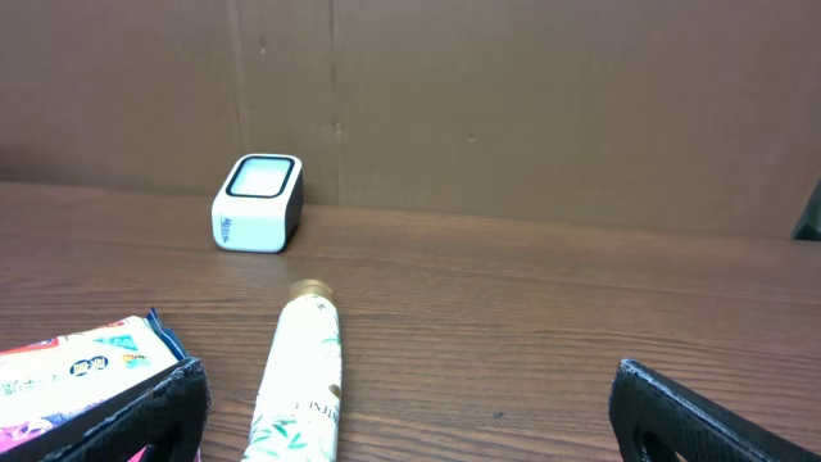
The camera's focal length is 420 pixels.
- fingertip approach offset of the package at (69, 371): 12.6 centimeters
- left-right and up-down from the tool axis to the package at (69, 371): left 21.4 centimeters / down 11.9 centimeters
